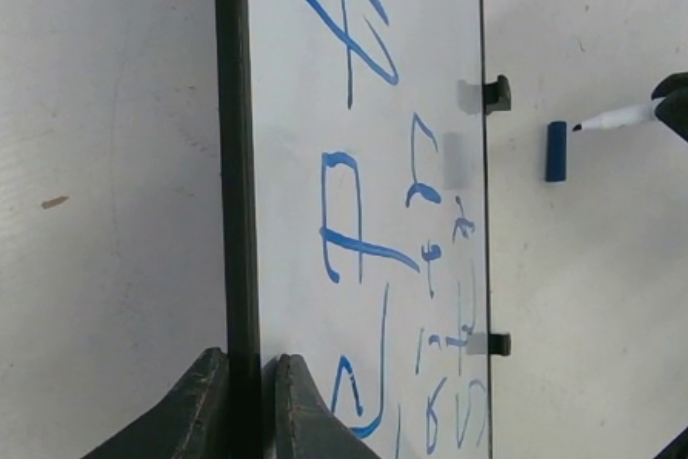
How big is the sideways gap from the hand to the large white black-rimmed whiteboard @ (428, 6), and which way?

For the large white black-rimmed whiteboard @ (428, 6): 70 mm right.

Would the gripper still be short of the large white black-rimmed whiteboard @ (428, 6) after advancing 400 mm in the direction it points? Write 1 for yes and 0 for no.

0

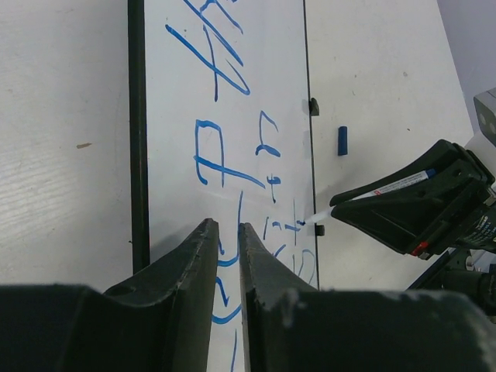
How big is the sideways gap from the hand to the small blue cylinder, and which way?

For the small blue cylinder: 147 mm right.

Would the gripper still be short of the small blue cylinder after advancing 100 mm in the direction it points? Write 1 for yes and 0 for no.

1

